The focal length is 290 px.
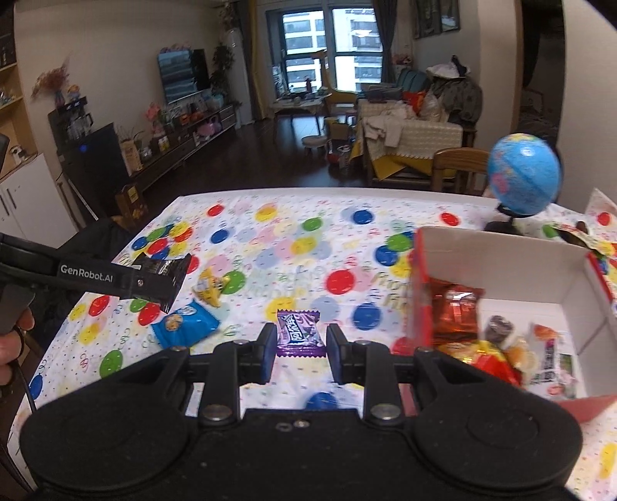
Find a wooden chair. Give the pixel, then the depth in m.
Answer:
[459, 168], 0.789 m

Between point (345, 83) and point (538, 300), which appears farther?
point (345, 83)

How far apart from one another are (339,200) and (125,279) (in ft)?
1.670

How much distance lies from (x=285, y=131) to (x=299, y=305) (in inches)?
149.11

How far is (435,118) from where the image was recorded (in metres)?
1.708

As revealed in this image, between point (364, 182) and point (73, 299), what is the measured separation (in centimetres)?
212.9

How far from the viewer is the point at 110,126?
1.776 metres

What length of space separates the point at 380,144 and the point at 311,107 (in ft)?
5.412

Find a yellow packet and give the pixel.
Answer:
(210, 289)

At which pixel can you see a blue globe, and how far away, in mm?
(523, 174), 321 mm

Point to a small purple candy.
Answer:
(299,333)

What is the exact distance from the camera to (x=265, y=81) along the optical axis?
4094 mm

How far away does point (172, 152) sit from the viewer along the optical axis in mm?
2698

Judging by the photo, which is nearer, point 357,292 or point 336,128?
point 357,292

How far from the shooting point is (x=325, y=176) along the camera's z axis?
7.981 ft

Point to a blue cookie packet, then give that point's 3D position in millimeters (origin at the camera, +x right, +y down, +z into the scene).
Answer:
(185, 324), at (-149, 78, 339)

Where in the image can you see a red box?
(509, 266)

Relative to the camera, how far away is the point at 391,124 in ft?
5.580

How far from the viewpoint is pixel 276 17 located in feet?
11.173

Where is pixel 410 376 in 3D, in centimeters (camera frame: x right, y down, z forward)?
(3.6, 3.8, 8.7)

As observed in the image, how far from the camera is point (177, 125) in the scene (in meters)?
2.883

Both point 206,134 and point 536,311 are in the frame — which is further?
point 206,134

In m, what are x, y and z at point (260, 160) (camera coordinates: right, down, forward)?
(-0.454, -1.098, 2.913)
